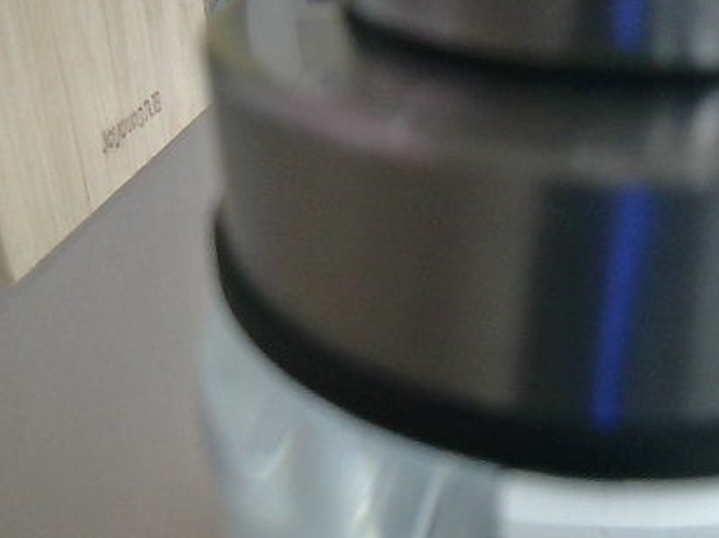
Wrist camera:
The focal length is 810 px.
[request] What distance is pixel [373, 401] from the camera at?
[reply] 9.8 inches
[request] Distance of pixel [526, 278] from the lens?
[reply] 9.1 inches
[request] depth check: pixel [327, 392] beyond pixel [87, 341]? Reply YES or NO.
[reply] NO
[request] How far away does pixel [50, 458] sit from the point where this was shot?
[reply] 14.0 inches
[request] Depth of pixel [171, 315] from the viewer?
[reply] 19.4 inches
